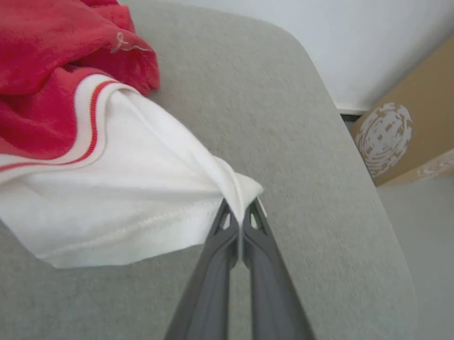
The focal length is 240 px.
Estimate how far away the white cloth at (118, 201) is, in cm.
14.5
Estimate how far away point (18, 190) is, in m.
0.133
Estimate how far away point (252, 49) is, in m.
0.326
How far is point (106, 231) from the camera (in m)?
0.140
